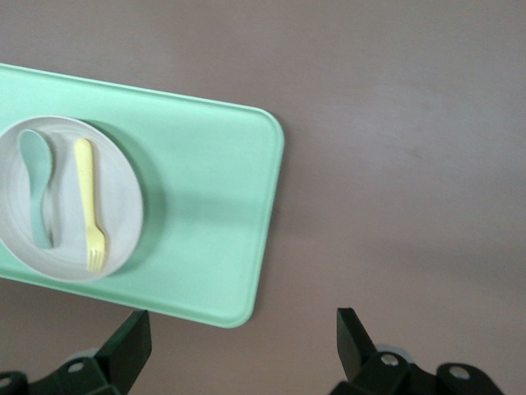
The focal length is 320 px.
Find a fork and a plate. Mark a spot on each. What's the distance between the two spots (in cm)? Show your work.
Fork: at (87, 202), depth ~ 37.6 cm
Plate: at (123, 210), depth ~ 38.0 cm
Offset across the image ~ 4.3 cm
Depth offset = 38.0 - 37.6 = 0.4 cm
Distance = sqrt(offset across the image**2 + depth offset**2) = sqrt(4.3**2 + 0.4**2) = 4.3 cm
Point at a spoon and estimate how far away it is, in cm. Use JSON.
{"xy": [35, 189], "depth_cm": 36.7}
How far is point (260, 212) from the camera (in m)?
0.36
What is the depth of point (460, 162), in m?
0.33
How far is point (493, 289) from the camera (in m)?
0.36
